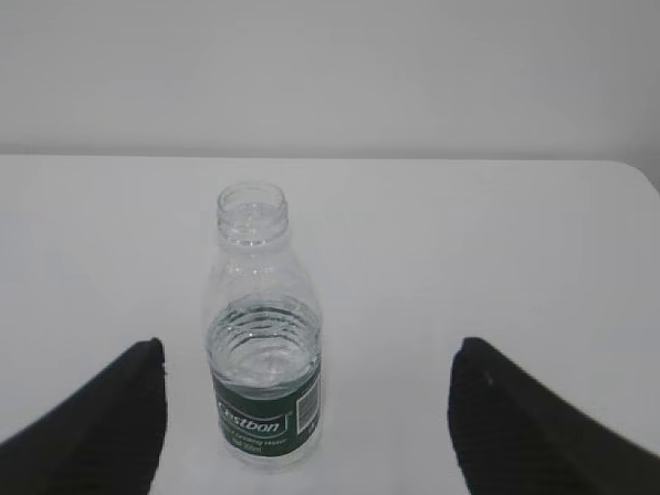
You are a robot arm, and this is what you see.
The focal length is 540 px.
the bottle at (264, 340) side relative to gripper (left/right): left
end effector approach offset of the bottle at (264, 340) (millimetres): 108
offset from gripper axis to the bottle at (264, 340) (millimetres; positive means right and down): [-16, 70]
